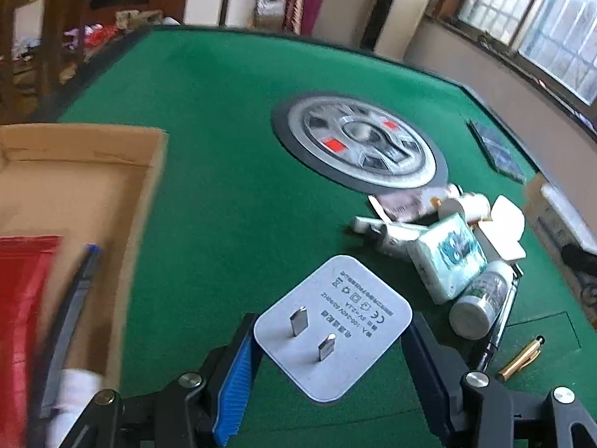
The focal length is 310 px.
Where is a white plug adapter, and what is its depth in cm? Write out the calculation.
Location: (335, 328)
Opposite edges: (296, 286), (372, 366)
Size in pixels = √((372 - 296)² + (366 - 286)²) = 110 px
Actual size ≈ 3.9 cm
Depth = focal length · actual size / size in pixels = 310 · 3.9 / 110 = 11.0 cm
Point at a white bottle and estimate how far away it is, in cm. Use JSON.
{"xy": [478, 303], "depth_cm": 19.8}
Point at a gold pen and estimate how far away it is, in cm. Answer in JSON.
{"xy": [520, 356], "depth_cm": 21.0}
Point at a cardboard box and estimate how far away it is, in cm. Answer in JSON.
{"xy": [84, 183], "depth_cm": 19.6}
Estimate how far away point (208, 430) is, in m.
0.061
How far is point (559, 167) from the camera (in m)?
1.060
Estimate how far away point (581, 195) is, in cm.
97.0
